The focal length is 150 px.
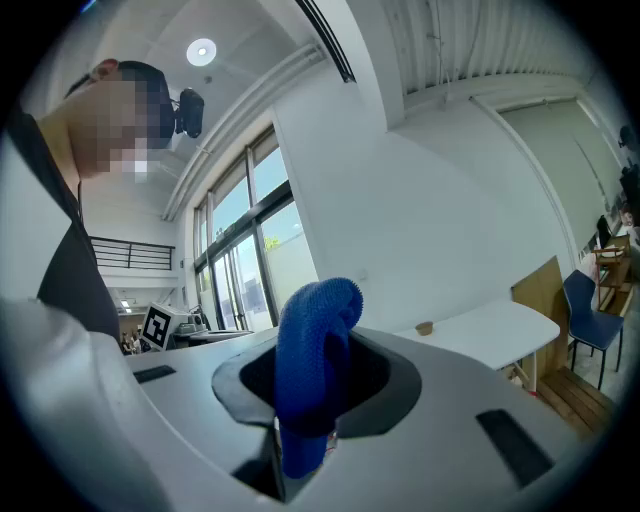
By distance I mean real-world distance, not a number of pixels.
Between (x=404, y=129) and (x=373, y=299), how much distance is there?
5.137ft

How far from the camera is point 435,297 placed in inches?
35.98

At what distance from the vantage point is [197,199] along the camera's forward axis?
11.142 feet

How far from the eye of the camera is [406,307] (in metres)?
1.002

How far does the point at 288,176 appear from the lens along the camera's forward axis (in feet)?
5.336

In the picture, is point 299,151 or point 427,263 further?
point 299,151

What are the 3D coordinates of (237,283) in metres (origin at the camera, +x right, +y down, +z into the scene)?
(-1.406, 0.507, 2.330)

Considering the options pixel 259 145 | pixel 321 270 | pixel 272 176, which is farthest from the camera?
pixel 259 145

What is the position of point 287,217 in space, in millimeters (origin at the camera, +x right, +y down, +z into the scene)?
(-462, -490, 2012)

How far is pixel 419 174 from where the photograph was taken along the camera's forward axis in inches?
40.11

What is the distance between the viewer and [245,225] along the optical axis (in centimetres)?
227.4

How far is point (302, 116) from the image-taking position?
1663mm

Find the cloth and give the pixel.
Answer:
(315, 350)

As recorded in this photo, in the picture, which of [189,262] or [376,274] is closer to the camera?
[376,274]

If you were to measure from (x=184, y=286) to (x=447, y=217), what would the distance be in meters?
4.890

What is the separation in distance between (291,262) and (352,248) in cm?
92.1

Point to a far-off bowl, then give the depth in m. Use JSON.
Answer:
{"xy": [425, 328], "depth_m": 0.737}

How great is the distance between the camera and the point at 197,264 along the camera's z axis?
3.096 m

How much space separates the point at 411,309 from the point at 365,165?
1.262 m
